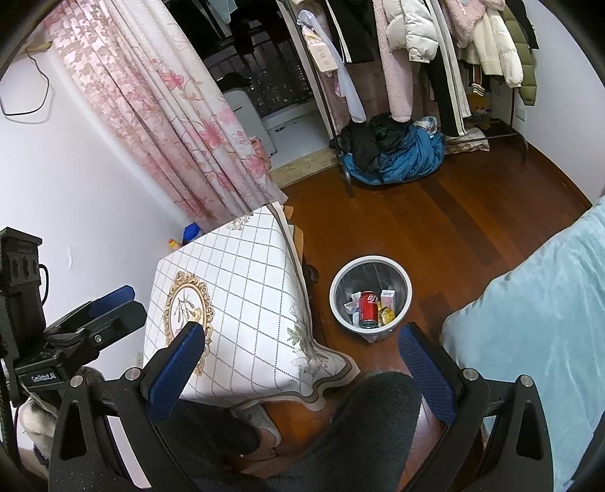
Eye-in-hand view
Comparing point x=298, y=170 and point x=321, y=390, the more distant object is point x=298, y=170.
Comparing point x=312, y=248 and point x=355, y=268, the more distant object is point x=312, y=248.
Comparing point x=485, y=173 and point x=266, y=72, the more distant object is point x=266, y=72.
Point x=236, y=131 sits 107 centimetres from the camera.
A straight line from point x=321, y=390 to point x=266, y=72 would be 285 centimetres long.
